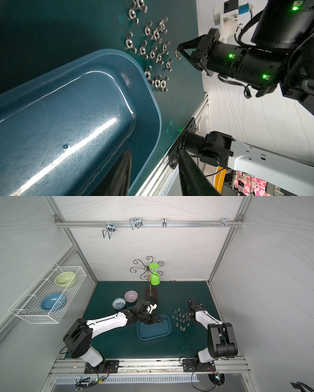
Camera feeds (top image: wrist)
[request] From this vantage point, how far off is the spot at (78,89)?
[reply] 6.0 inches
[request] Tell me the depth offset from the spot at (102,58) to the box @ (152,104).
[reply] 2.3 inches
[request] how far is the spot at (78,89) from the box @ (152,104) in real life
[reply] 4.3 inches
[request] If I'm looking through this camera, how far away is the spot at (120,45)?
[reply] 7.7 inches
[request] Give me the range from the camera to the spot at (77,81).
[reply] 5.9 inches
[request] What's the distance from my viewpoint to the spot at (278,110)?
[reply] 17.5 inches
